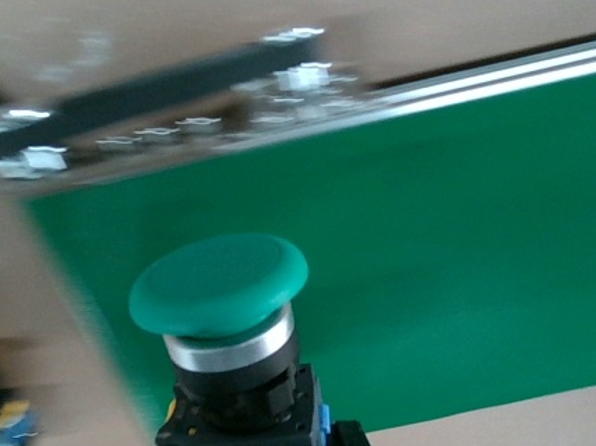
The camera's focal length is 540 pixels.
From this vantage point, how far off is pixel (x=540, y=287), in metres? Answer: It's roughly 0.22 m from the lens.
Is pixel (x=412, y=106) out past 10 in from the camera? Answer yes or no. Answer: No.
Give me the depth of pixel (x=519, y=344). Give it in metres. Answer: Maybe 0.23 m.
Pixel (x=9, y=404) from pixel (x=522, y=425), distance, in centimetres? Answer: My estimate is 33 cm.
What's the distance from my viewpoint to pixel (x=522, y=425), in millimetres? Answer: 360 mm, roughly.
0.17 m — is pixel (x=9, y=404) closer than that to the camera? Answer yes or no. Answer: No.
